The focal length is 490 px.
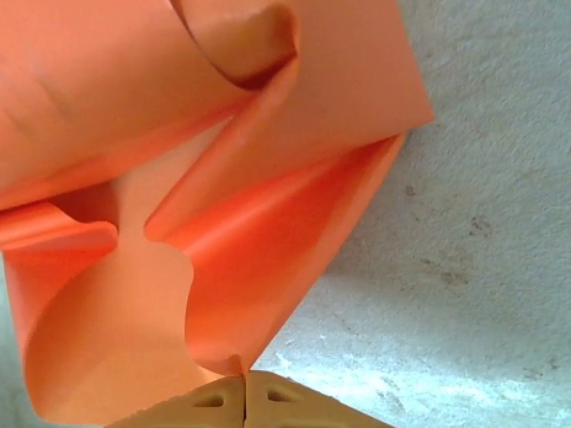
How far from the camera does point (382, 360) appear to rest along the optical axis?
12.1 cm

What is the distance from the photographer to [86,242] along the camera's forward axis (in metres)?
0.137

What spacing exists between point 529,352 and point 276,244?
60mm

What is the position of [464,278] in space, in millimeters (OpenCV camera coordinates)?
(40, 14, 111)

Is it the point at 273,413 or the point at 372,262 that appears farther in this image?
the point at 372,262

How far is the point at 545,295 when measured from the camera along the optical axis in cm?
10.6

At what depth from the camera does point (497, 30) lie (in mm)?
101

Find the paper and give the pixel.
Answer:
(39,79)

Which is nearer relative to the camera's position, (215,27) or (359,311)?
(215,27)

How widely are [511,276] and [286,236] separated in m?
0.049

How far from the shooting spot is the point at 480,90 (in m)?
0.103

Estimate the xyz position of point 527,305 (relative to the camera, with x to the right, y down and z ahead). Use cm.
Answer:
(5.1, 2.0, 10.7)

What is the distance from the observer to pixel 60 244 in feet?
0.440

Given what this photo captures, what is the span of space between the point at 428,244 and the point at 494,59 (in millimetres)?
41

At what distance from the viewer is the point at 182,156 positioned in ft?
0.429

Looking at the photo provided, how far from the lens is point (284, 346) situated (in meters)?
0.130

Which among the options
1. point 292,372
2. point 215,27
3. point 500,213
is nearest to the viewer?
point 215,27
